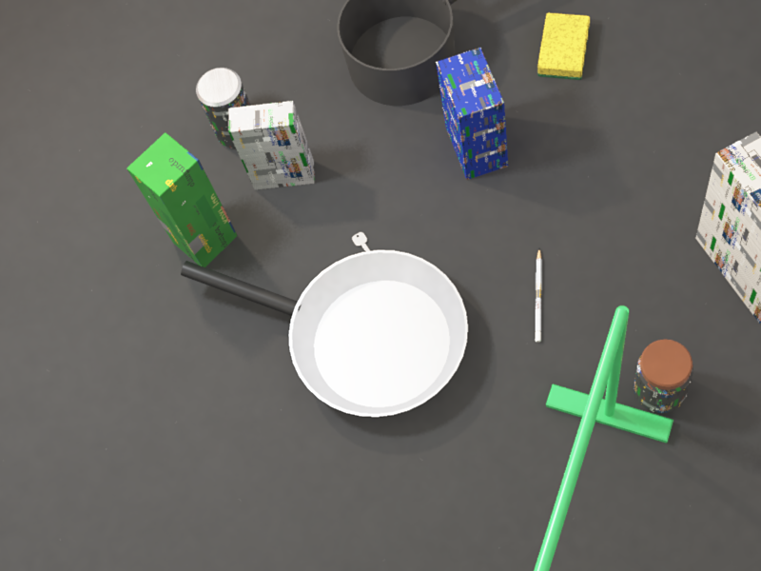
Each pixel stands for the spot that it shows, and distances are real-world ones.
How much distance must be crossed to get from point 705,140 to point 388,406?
595 mm

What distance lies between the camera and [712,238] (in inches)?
62.68

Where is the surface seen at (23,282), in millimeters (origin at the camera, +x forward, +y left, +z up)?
(1756, 523, 5)

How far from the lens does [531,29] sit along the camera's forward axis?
6.003ft

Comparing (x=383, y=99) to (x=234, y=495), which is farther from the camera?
(x=383, y=99)

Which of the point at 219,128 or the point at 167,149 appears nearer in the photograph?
the point at 167,149

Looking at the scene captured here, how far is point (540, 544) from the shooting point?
4.918 ft

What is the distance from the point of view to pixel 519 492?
153.0 cm

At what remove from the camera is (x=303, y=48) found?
187.0 cm

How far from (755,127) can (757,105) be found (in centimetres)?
3.7

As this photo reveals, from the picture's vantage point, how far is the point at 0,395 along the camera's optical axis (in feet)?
5.522

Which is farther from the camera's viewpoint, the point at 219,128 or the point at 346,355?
the point at 219,128

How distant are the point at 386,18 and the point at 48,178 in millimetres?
575

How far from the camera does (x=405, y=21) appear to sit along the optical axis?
6.106ft

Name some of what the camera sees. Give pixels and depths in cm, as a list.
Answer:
- pan [367, 329]: 164.9 cm
- pencil [538, 298]: 163.3 cm

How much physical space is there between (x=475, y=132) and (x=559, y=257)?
0.687 feet

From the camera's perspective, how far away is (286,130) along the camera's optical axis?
1.632 meters

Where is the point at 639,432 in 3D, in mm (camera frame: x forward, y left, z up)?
(1533, -331, -188)
